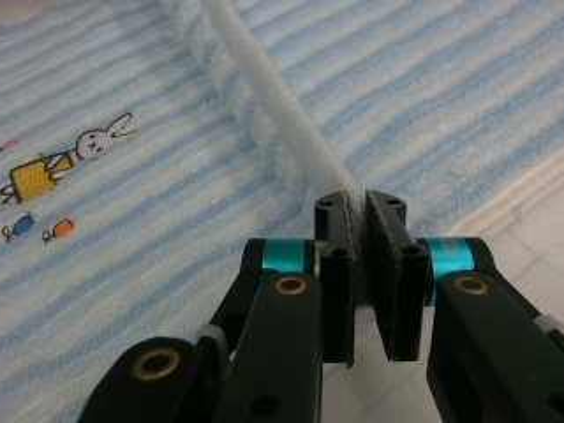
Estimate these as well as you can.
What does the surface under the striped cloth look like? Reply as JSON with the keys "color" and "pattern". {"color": "white", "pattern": "thin lines like tile seams"}
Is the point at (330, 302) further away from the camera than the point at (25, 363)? no
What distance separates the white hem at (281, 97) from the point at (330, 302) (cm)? 9.4 centimetres
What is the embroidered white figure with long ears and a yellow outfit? A rabbit
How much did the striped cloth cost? I can't tell the cloth's price from the photo.
